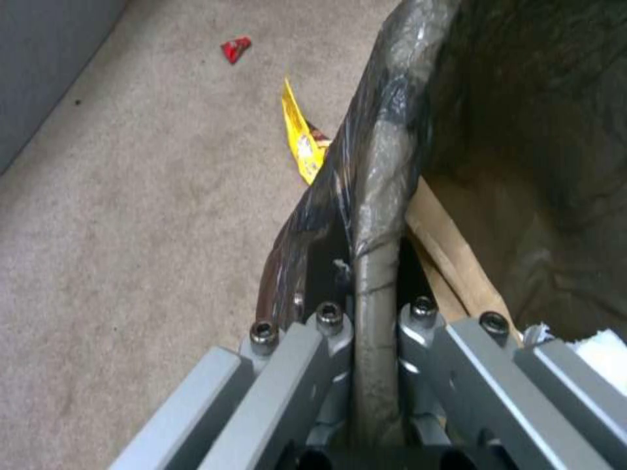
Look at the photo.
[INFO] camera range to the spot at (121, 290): 42.2 cm
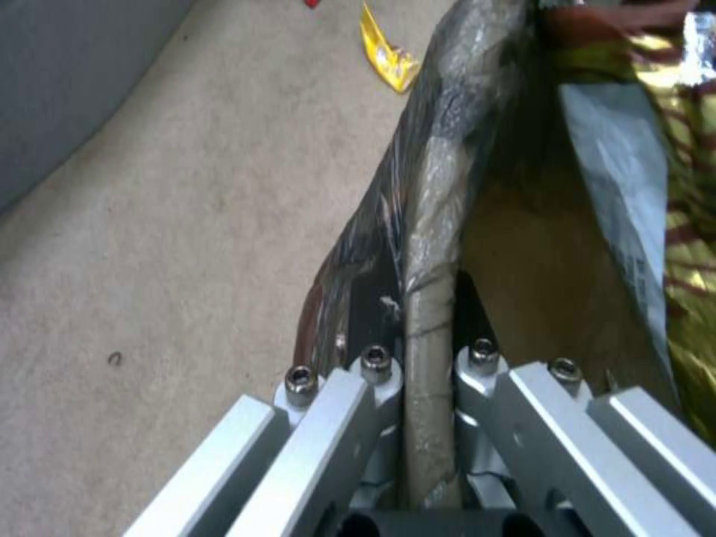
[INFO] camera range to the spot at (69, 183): 58.0 cm
